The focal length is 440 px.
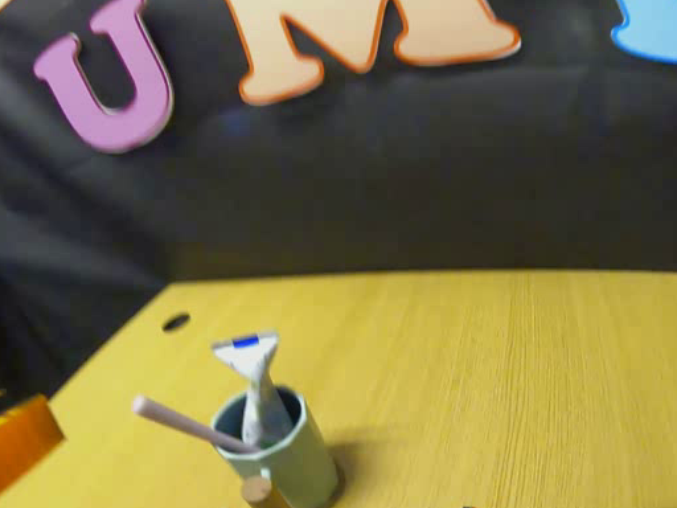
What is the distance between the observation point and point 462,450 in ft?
1.085

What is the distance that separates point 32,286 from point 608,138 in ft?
3.855

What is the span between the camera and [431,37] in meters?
0.469

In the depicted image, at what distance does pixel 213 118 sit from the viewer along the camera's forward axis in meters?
0.595

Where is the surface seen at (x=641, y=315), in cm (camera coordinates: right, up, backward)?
(38.1, -6.3, -43.2)

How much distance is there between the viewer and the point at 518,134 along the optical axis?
1.628 feet

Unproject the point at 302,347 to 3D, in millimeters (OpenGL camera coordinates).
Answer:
(-50, -141, -557)

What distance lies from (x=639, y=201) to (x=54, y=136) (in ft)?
3.114

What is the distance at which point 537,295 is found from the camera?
53.4cm

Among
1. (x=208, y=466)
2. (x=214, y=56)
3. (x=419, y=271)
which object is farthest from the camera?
(x=419, y=271)

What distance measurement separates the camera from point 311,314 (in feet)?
2.086

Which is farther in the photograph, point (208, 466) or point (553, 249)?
point (553, 249)

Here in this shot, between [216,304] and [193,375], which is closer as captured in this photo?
[193,375]

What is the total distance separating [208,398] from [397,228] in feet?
1.258

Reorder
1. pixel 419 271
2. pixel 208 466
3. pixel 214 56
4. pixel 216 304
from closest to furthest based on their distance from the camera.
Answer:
pixel 208 466
pixel 214 56
pixel 419 271
pixel 216 304

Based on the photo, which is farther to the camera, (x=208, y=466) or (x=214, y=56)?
(x=214, y=56)

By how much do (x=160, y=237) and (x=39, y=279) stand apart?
0.400 m

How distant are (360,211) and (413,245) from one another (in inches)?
3.87

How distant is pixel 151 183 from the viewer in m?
0.681

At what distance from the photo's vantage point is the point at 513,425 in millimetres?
341

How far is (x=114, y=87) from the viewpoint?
561mm

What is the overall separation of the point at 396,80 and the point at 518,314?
0.379m

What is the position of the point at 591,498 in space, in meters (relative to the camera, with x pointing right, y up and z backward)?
(0.207, -0.207, -0.240)
